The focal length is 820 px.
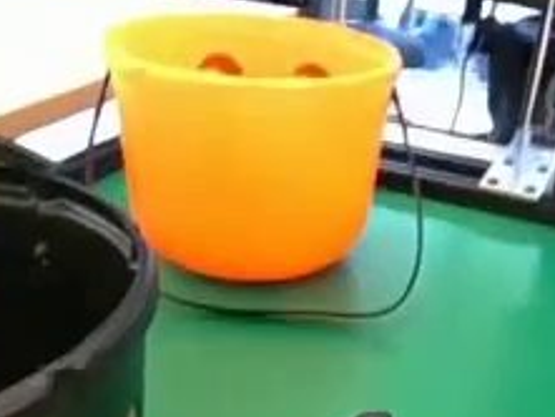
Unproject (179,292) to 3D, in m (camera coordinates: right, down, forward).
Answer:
(-0.056, 0.051, 0.496)

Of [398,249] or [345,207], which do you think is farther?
[398,249]

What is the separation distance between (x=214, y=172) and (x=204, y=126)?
0.027m

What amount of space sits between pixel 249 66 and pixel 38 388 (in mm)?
430

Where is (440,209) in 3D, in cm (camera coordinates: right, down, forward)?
(12.8, 0.1, 63.0)

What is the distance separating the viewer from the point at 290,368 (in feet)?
1.415

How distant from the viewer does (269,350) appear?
44.6cm

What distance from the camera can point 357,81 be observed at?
1.489 feet

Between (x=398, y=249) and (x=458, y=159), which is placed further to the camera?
(x=458, y=159)

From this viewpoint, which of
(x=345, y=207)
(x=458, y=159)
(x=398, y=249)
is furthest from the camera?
(x=458, y=159)

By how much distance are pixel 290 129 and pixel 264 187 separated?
38 mm

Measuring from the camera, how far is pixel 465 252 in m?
0.561

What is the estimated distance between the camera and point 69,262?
11.79 inches

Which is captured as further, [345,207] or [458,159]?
[458,159]

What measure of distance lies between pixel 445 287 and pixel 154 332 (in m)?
0.184

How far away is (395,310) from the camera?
489 millimetres

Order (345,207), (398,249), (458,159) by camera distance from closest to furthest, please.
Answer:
(345,207)
(398,249)
(458,159)

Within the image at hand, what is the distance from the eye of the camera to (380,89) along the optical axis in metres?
0.476

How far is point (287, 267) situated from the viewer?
498 millimetres

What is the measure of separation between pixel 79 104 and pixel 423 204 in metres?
0.350

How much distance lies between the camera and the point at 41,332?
315mm

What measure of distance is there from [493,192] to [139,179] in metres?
0.281

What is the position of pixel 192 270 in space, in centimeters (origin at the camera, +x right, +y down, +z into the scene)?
(-4.9, 3.8, 50.4)
